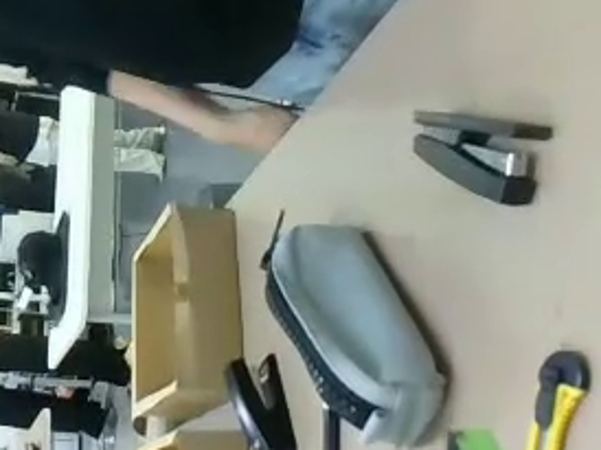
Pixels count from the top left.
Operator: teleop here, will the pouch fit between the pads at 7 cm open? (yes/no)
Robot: no
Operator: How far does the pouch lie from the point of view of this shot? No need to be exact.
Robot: approx. 57 cm
